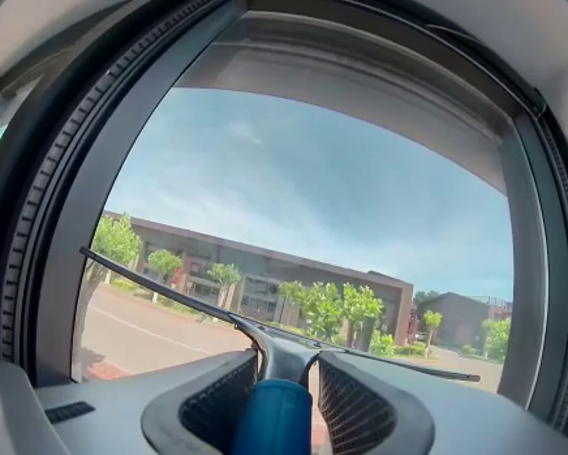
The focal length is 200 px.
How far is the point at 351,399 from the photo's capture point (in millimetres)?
62

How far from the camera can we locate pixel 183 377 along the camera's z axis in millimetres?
56

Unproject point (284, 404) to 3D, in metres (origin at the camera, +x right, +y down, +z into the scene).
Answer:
(0.000, 0.073, 0.063)

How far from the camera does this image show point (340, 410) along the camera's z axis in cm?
6.7

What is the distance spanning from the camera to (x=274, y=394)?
0.067 metres

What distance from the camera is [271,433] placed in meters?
0.050

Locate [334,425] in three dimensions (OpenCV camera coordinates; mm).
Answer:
(25, 98, 68)

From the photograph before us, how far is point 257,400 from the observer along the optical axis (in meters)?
0.064

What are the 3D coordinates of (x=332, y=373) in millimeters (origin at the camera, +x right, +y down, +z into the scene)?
(23, 68, 76)

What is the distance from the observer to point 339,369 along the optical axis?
0.073m

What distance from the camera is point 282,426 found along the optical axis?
53 mm

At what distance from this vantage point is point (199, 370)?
6.4 cm

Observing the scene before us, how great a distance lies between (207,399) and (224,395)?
1.2 cm
